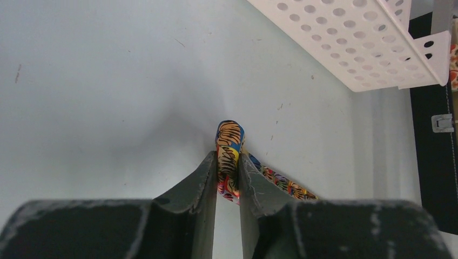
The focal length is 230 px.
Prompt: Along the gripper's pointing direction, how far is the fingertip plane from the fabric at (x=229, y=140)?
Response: 6 millimeters or so.

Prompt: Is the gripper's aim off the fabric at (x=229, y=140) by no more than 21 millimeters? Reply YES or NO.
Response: YES

